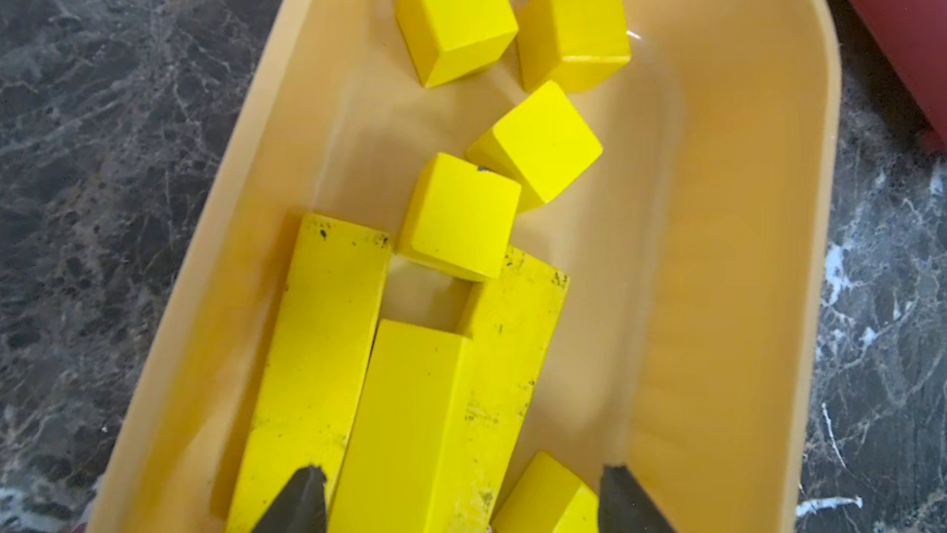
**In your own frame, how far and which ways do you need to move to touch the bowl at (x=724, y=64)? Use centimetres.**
right: 10.4, then up: 4.3, then forward: 14.1

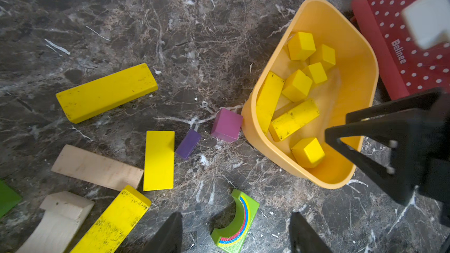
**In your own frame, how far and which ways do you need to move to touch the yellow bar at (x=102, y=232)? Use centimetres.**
left: 12.0, then down: 6.8, then forward: 3.8

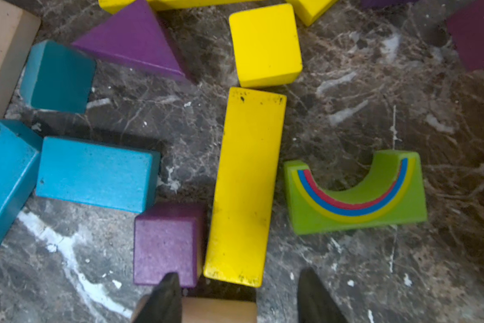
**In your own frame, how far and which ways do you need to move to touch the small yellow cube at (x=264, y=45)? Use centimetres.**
right: 1.1, then up: 5.9, then forward: 6.9

